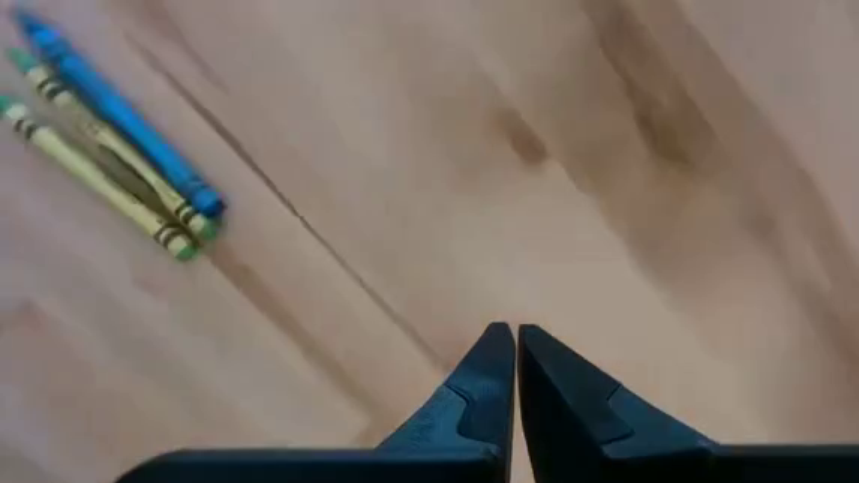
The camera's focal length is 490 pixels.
### To slide the yellow-green crayon near x=168, y=233 to the nearest side edge of the photo, which way should it move, left or right?
left

### Which way, right or left, is the correct direction to pan the camera to centre the blue crayon near x=48, y=42?
left

